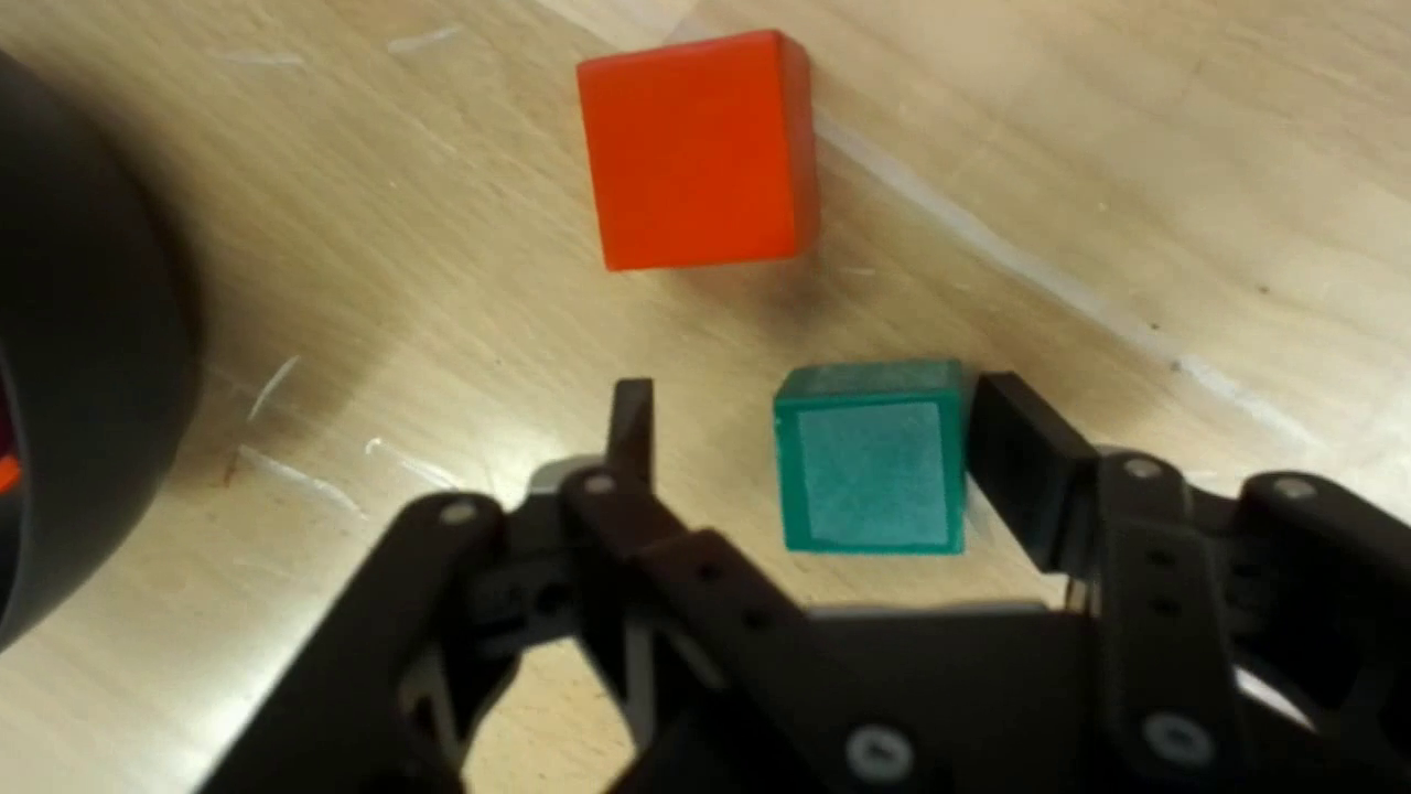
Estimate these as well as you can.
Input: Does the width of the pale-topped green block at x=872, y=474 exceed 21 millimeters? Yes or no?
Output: yes
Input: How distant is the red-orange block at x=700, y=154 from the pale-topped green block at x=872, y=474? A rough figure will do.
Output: 69 millimeters
